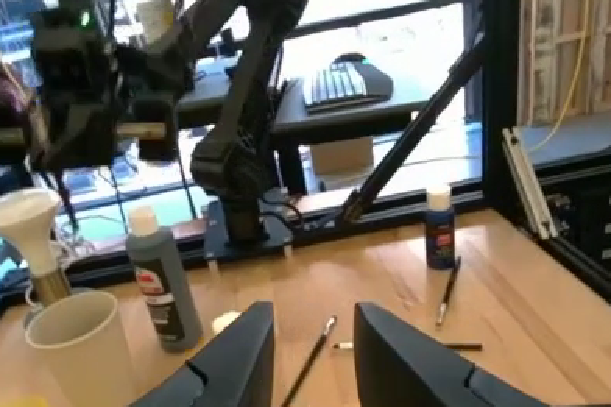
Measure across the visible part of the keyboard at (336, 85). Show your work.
Real span ≈ 20.6 cm
Edge pixels: (302, 91), (387, 77)
Apparent span = √((387 − 302)² + (91 − 77)²) = 86 px
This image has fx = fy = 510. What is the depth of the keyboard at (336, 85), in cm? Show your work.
Depth = focal length × real span ÷ apparent span = 510 × 20.6 ÷ 86 = 122.2 cm
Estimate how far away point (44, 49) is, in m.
0.426
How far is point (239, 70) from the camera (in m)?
0.671
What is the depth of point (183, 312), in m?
0.542
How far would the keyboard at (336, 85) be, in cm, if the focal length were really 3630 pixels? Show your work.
Depth = focal length × real span ÷ apparent span = 3630 × 20.6 ÷ 86 = 869.5 cm
